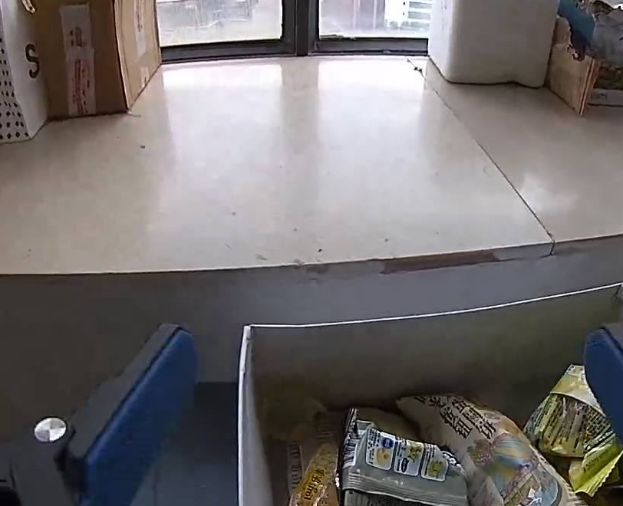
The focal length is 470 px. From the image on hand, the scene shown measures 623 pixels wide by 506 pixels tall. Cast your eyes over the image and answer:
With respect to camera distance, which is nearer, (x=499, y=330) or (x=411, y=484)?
(x=411, y=484)

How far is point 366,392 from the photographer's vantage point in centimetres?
34.6

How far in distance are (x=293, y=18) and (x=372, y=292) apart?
574 mm

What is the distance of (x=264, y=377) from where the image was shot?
12.96 inches

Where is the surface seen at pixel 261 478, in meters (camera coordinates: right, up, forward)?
(-0.037, -0.144, 0.277)

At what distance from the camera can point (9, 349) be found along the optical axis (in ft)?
1.233

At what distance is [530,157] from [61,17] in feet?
1.943

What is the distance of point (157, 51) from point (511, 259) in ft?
2.117

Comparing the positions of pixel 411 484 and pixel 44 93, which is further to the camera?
pixel 44 93

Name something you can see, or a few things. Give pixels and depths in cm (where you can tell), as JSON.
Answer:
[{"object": "stone window ledge", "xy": [249, 166]}, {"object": "pale illustrated bag", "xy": [506, 473], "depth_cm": 24.7}, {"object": "white cardboard box", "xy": [249, 427]}, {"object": "white foam box", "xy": [491, 21], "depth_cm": 56.9}]

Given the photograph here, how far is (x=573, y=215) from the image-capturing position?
1.214ft

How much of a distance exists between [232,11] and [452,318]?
68.1 cm

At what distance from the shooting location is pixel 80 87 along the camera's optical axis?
544 mm

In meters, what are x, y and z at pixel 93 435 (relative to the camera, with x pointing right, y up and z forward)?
(-0.043, -0.036, 0.079)

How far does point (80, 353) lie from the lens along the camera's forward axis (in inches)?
14.87

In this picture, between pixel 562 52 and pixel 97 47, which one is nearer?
pixel 97 47

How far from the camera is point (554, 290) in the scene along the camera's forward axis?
0.373m

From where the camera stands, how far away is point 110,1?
0.480 metres
